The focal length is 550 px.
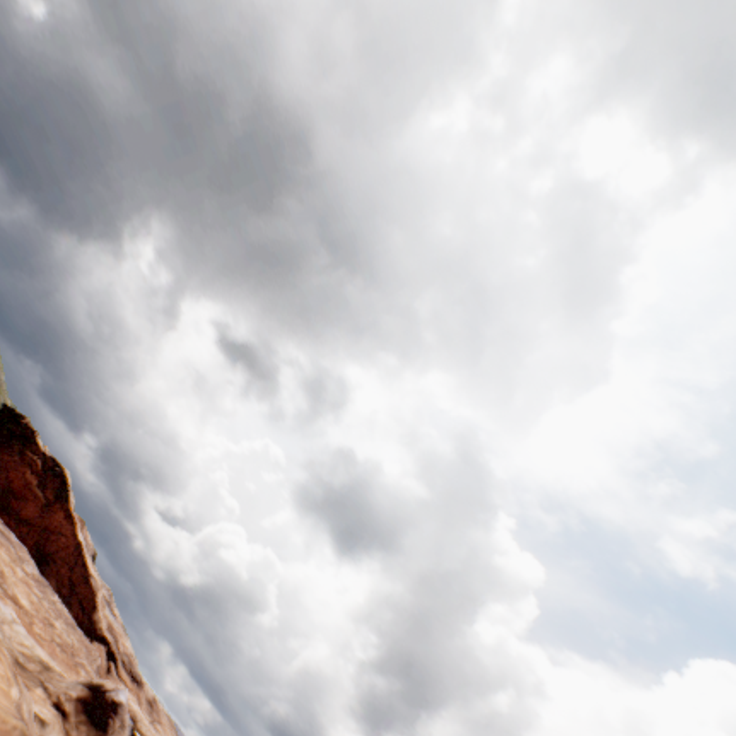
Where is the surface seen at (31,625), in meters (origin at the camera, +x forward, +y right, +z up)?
(27.14, -18.98, -14.50)

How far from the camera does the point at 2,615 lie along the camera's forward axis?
2412 centimetres

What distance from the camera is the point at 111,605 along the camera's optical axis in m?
65.5

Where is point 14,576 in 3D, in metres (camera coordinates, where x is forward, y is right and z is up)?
(29.90, -21.84, -12.84)

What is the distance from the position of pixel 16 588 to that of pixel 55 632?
3.54 meters

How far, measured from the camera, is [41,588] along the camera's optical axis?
107ft

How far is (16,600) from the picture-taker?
2769cm

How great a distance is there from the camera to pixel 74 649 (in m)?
29.7

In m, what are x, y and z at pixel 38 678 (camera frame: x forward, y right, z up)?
(21.42, -14.80, -13.91)

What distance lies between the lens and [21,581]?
99.3 feet

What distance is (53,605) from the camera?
32278 mm

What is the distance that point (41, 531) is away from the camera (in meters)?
45.8

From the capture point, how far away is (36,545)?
147ft
